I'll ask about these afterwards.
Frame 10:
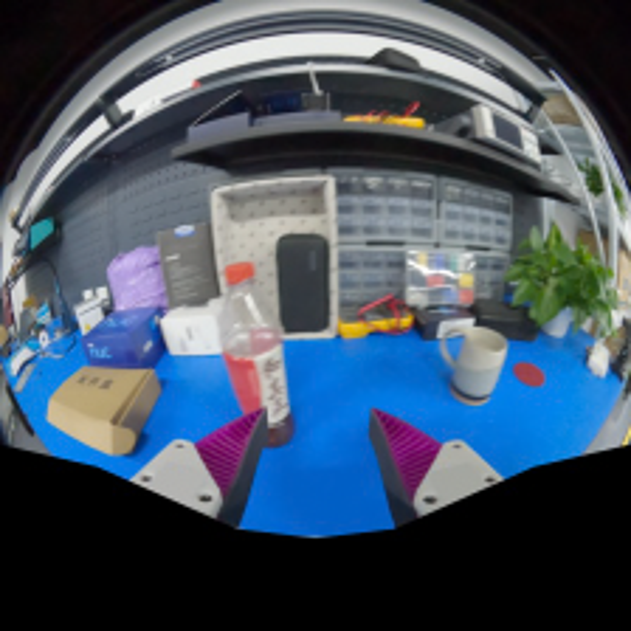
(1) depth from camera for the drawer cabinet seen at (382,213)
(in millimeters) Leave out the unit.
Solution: 528
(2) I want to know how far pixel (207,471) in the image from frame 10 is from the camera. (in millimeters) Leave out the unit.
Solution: 72
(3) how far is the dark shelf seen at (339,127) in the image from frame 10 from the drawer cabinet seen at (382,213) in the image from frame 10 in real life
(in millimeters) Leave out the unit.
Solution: 236
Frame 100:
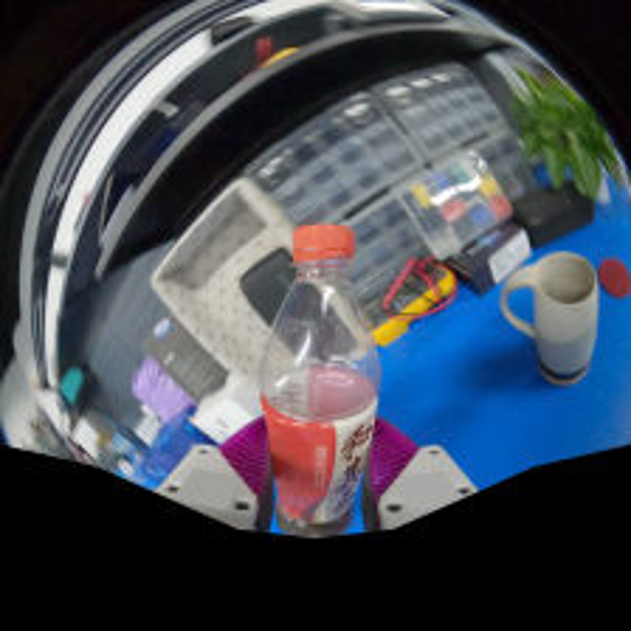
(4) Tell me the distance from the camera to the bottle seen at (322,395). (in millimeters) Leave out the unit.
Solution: 89
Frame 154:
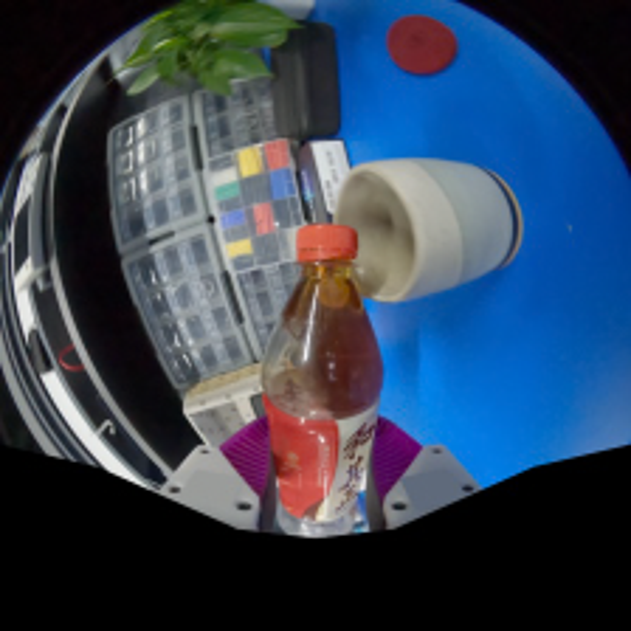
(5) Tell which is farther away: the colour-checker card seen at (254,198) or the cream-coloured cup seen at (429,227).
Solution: colour-checker card
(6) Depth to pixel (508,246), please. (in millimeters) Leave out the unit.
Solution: 112
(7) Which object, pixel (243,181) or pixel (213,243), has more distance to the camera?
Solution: pixel (213,243)
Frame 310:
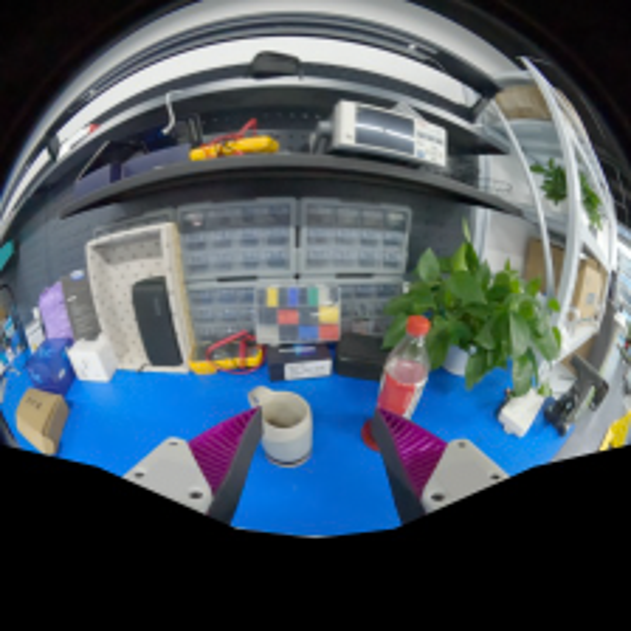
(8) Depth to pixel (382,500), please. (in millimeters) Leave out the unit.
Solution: 275
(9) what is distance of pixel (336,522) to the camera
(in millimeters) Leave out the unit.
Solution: 242
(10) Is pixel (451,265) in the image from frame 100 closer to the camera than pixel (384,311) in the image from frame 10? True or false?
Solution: true
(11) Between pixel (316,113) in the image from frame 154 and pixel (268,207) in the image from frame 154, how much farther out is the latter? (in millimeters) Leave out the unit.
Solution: 105
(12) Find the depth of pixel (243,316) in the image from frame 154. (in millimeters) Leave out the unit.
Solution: 429
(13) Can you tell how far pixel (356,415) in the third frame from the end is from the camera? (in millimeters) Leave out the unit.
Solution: 92
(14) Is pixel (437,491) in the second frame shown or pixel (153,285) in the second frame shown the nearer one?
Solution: pixel (437,491) in the second frame shown
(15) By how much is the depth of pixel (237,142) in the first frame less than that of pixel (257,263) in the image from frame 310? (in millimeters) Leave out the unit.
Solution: 172
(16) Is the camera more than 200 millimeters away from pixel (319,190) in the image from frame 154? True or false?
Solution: true
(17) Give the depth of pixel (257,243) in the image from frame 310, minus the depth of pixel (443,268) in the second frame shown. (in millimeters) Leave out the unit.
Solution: 151
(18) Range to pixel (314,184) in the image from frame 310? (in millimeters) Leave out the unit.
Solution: 614
